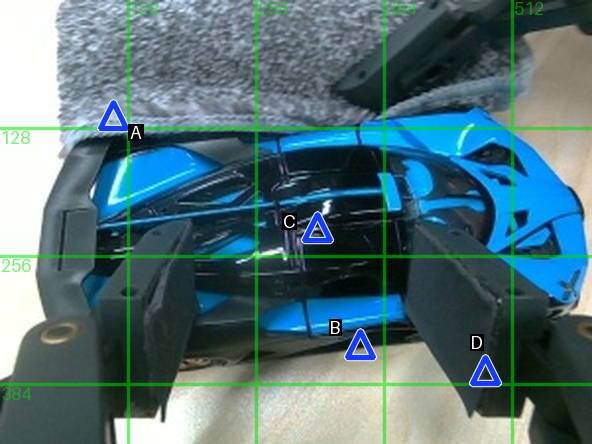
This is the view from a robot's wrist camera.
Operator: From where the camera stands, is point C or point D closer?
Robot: point D
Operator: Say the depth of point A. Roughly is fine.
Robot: 105 mm
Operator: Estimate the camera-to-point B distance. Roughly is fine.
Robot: 106 mm
